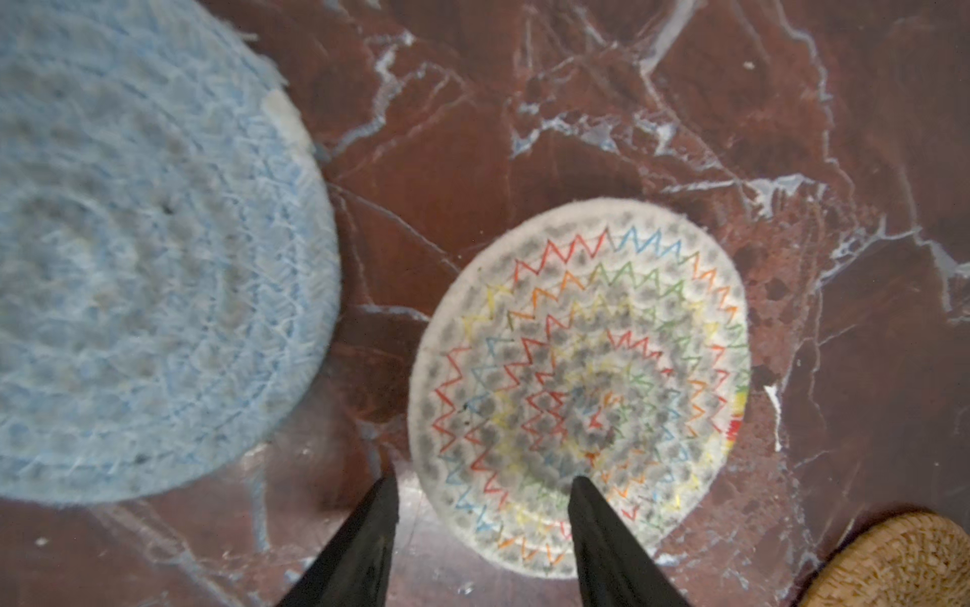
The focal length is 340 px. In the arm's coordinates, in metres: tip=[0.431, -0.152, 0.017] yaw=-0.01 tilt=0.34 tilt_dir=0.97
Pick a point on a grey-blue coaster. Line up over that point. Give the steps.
Grey-blue coaster: pixel (147, 252)
Going straight down, the gripper lands at: (480, 498)
Error right in the image ≈ -0.070 m
Error up in the image ≈ 0.064 m
Image right, in the arm's axes = (cos(yaw), sin(yaw)) = (cos(-0.01), sin(-0.01)) = (1.000, -0.010)
Image up, in the arm's axes = (-sin(yaw), cos(yaw)) = (0.010, 1.000)
Move = error right · image right + error up · image up = -0.070 · (1.000, -0.010) + 0.064 · (0.010, 1.000) = (-0.069, 0.065) m
New position = tip + move = (0.431, -0.152) + (-0.069, 0.065) = (0.362, -0.087) m
Length of the move = √((-0.069)² + 0.065²) = 0.095 m
Already lined up (within 0.02 m)? 0.095 ≥ 0.02, so no
